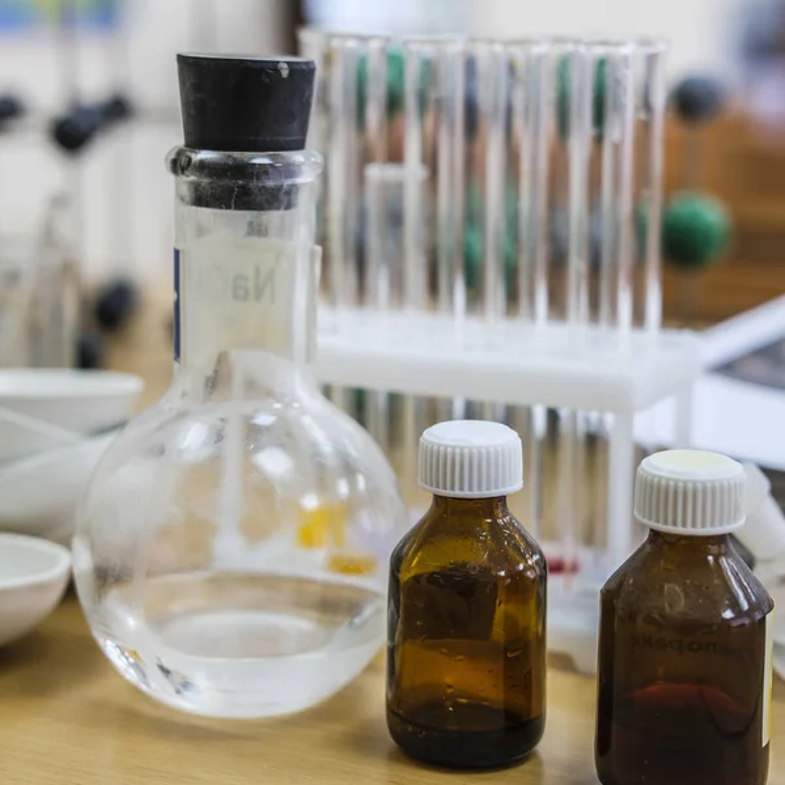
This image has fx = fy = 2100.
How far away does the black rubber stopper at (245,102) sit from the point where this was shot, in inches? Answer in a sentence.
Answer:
From where the picture was taken, the black rubber stopper at (245,102) is about 21.7 in away.
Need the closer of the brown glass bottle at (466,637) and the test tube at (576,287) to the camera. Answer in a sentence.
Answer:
Between the brown glass bottle at (466,637) and the test tube at (576,287), the lens is nearest to the brown glass bottle.
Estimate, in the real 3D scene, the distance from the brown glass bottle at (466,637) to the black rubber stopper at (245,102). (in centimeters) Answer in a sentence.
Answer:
Measured point to point, the brown glass bottle at (466,637) and the black rubber stopper at (245,102) are 15.2 cm apart.
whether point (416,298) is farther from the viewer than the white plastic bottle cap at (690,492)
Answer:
Yes
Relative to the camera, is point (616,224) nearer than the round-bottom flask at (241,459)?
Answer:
No
